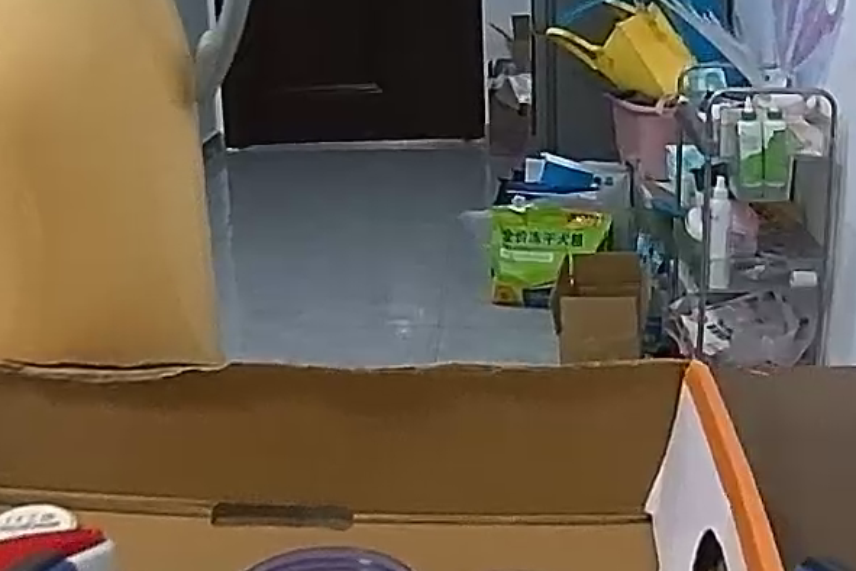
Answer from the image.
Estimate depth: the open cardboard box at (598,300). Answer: 2.096 m
